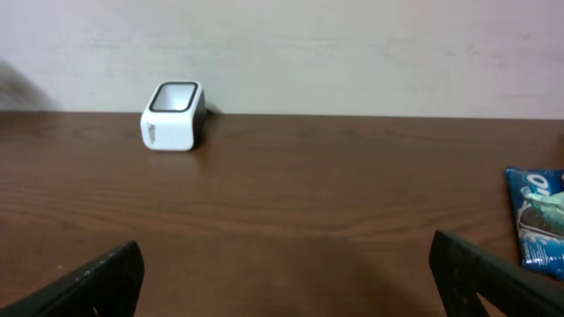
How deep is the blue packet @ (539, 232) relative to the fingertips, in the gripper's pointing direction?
6.5 in.
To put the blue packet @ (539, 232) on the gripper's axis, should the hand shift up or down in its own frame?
Down.
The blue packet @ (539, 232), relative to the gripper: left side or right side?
Right.
